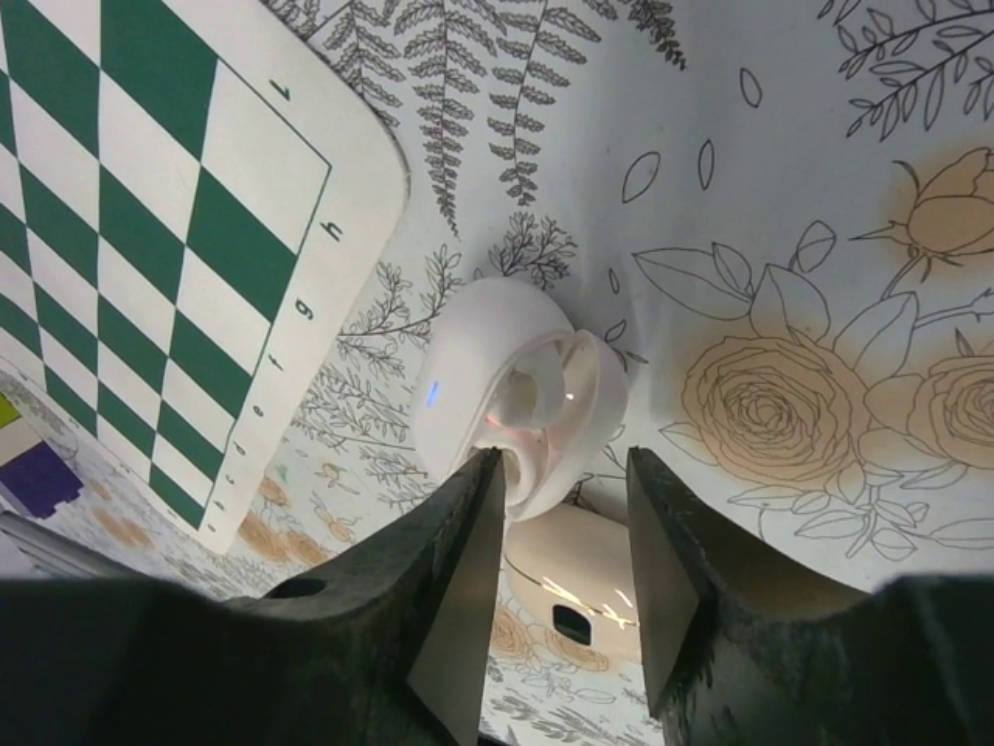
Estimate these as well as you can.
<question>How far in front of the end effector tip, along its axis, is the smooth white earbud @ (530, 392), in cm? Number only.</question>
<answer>0.9</answer>
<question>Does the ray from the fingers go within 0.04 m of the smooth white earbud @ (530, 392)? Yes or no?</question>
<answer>Yes.</answer>
